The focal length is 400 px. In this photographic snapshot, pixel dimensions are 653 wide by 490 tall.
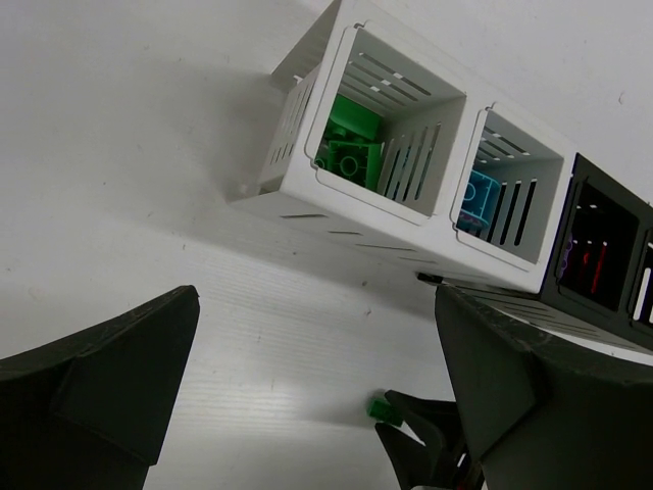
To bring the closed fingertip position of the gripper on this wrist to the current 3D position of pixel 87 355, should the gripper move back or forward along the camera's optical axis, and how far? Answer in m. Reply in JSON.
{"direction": "back", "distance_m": 0.065}

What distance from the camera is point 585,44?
0.464 meters

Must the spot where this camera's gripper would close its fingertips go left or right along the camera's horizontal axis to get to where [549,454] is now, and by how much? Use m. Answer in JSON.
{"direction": "right", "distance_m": 0.047}

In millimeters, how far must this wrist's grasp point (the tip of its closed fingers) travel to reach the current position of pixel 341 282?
194

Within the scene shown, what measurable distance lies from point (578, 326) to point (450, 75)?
0.760 feet

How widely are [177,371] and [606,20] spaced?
60.9cm

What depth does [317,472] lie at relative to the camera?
13.49 inches

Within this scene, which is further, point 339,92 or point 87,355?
point 339,92

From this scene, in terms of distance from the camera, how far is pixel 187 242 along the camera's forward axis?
28.9cm

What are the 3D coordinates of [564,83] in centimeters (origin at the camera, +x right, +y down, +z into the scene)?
(27.0, -19.2, 45.3)

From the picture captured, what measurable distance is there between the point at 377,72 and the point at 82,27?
7.62 inches

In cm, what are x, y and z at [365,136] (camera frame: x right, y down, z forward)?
(2.6, -8.0, 28.1)

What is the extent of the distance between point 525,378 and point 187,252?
0.833 ft

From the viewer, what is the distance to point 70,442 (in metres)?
0.079

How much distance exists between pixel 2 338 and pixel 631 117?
2.250 feet

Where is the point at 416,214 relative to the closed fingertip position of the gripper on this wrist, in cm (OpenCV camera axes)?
(5.3, -3.5, 6.5)

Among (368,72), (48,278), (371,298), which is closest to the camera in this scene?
(368,72)

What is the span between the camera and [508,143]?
268 mm

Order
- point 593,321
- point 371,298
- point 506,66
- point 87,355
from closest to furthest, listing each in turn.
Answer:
1. point 87,355
2. point 593,321
3. point 371,298
4. point 506,66

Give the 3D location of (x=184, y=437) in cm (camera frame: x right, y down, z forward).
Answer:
(-10.8, 13.8, 29.4)

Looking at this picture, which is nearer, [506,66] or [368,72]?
[368,72]

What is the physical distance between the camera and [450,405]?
332 mm

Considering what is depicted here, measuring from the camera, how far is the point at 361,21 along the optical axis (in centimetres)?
19.5

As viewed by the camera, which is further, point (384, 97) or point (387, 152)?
point (387, 152)

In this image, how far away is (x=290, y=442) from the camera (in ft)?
1.083

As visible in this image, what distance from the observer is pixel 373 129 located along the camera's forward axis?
28.3cm

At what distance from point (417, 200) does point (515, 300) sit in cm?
12.2
